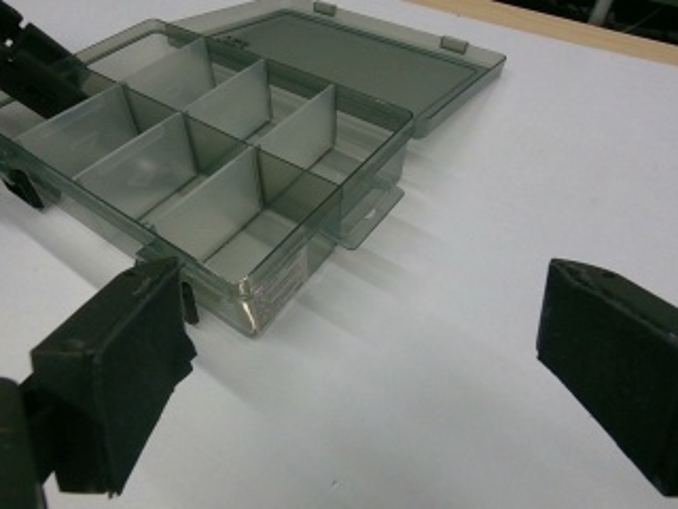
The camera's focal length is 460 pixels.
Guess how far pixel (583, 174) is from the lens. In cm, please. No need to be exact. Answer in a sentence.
The range from the camera to pixel (583, 174) is 26 centimeters.

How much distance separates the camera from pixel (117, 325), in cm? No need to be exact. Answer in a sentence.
The camera sees pixel (117, 325) at a depth of 7 centimeters.

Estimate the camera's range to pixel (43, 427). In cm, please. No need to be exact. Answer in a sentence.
As far as I can tell, pixel (43, 427) is 6 centimeters from the camera.

